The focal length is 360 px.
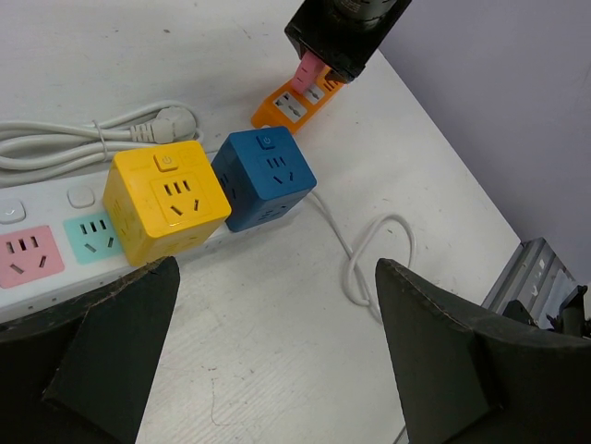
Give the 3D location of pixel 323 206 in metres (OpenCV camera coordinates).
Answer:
(0.039, -0.021, 0.409)

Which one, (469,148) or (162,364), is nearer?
(162,364)

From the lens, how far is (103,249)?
0.25m

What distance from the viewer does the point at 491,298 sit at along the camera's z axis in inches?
19.73

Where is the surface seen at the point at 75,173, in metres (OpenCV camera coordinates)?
(-0.171, -0.042, 0.289)

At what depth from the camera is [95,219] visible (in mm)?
252

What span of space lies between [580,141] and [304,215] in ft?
1.53

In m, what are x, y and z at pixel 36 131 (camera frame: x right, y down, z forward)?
(-0.190, -0.071, 0.270)

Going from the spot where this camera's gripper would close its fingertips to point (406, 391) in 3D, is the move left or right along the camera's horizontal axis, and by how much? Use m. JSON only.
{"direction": "right", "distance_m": 0.042}

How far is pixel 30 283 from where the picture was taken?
0.22 m

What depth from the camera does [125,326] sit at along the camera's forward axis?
105mm

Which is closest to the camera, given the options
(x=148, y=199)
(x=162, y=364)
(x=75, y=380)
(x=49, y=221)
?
(x=75, y=380)

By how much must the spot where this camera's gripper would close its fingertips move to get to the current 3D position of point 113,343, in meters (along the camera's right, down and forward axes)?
(-0.042, 0.015, -0.052)

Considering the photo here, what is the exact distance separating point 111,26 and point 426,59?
1.679 ft

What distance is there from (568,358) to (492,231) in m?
0.60

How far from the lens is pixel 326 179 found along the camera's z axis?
432mm

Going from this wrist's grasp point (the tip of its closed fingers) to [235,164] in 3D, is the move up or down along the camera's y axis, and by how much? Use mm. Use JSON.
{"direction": "up", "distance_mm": 62}

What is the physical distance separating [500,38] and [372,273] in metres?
0.44

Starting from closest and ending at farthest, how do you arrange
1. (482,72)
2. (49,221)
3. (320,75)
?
(49,221), (320,75), (482,72)

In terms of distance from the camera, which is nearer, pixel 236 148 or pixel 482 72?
pixel 236 148

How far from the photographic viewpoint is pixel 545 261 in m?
0.61

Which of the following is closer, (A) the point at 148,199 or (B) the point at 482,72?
(A) the point at 148,199

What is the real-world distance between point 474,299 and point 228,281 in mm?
345

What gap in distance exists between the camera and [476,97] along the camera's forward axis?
60.9 cm

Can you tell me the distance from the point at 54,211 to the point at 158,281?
15.9 centimetres

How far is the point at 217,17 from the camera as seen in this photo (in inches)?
17.99

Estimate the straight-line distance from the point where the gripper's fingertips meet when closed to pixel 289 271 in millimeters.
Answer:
204
